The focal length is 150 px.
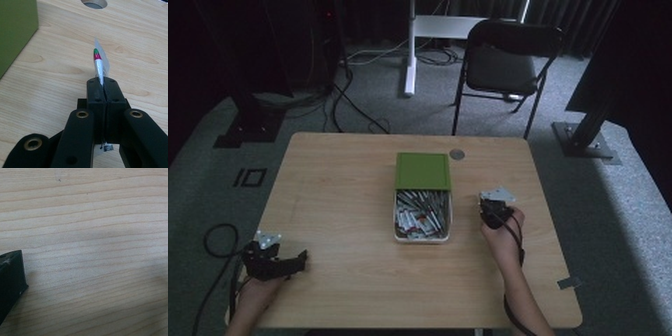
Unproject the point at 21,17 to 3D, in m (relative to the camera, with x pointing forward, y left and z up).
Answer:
(0.163, 0.067, 0.071)

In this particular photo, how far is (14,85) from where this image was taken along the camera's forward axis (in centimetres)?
15.9

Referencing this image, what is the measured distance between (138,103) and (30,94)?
0.12 m

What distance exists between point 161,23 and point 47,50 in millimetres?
213

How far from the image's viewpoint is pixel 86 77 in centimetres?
18.1

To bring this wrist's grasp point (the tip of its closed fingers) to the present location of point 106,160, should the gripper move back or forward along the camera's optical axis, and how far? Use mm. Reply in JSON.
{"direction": "forward", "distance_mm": 21}

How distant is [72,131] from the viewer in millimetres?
62

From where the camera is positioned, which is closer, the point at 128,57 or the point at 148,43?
the point at 128,57

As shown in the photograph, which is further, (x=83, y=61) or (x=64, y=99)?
(x=83, y=61)

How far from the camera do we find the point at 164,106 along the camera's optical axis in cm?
17.7

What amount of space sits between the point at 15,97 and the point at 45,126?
0.04 metres

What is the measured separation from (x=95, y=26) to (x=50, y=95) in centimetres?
13.8

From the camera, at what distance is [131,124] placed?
6.6cm

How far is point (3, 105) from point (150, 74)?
0.581ft

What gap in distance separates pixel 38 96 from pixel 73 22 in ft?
0.45

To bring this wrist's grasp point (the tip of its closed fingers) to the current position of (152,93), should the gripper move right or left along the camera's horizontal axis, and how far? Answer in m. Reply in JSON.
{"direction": "right", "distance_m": 0.073}

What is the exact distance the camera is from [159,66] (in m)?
0.21

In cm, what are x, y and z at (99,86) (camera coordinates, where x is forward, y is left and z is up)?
(10.0, -1.0, -0.2)

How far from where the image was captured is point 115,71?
193mm

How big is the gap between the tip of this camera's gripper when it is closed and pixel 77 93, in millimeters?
57

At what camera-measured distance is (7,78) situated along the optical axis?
16.3 cm

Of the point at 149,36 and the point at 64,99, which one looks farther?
the point at 149,36

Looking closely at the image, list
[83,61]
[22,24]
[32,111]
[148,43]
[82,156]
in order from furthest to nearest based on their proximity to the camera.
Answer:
[148,43]
[83,61]
[22,24]
[32,111]
[82,156]

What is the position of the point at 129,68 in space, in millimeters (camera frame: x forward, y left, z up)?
(200, -59, 21)

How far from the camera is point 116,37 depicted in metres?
0.23

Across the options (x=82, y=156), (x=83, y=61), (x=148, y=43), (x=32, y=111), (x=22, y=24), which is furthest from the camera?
(x=148, y=43)

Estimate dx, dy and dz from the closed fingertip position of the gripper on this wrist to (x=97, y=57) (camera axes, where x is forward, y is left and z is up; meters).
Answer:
(0.015, -0.002, 0.028)
